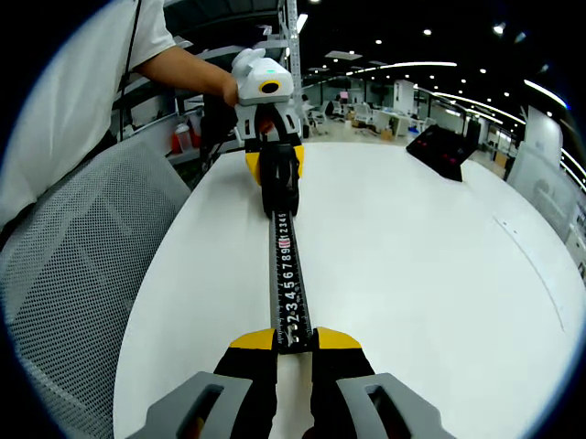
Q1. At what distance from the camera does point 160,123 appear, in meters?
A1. It's about 0.899 m away.

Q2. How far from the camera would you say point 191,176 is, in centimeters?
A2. Looks like 125.8 cm.

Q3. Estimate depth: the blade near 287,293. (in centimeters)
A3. Close to 14.7 cm.

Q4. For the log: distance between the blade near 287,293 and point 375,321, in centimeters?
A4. It's about 7.5 cm.

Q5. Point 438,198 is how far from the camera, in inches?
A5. Maybe 10.9 in.

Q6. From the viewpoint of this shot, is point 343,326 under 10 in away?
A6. Yes

